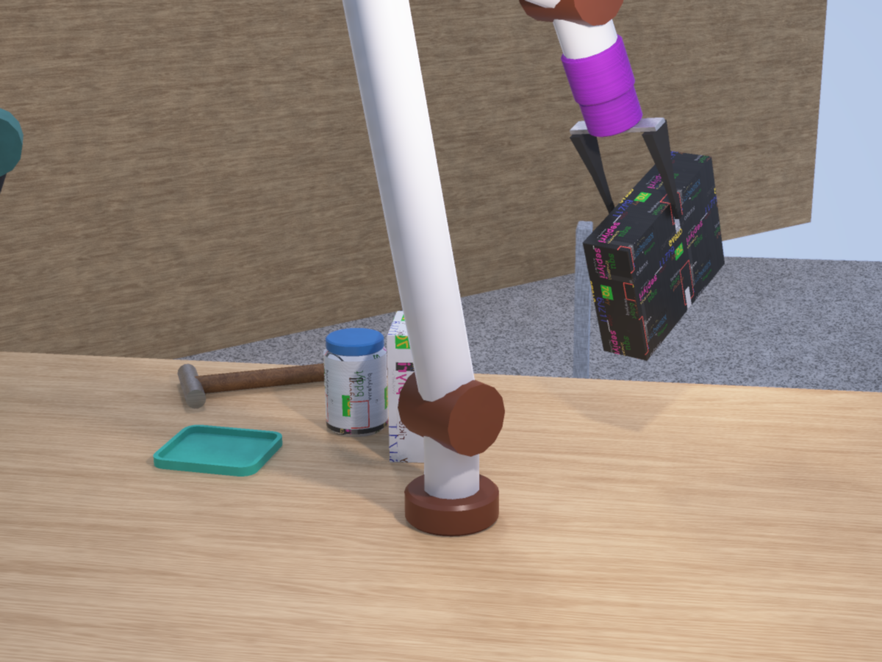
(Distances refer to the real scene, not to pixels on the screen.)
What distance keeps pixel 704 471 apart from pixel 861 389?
10.152 feet

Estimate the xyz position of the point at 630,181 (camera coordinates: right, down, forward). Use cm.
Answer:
(83.0, -65.3, 598.5)

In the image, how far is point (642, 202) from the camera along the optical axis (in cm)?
155.7

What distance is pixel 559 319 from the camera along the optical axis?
5275 millimetres

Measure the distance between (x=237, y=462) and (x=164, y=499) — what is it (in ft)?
0.388

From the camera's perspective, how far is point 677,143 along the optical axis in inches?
240.04

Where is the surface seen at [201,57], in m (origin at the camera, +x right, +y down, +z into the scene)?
(-0.812, -0.927, 4.650)

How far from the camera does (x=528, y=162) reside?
18.416ft

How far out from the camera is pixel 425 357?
4.595 ft

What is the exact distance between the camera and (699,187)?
5.228 ft

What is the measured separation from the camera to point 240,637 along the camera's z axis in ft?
4.118

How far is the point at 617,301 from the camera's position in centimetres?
154.1

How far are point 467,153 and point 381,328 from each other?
31.49 inches

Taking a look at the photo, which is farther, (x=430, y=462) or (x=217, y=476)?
(x=217, y=476)

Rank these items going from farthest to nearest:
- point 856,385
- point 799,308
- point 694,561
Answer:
point 799,308
point 856,385
point 694,561

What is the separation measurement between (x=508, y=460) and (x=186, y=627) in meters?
0.502

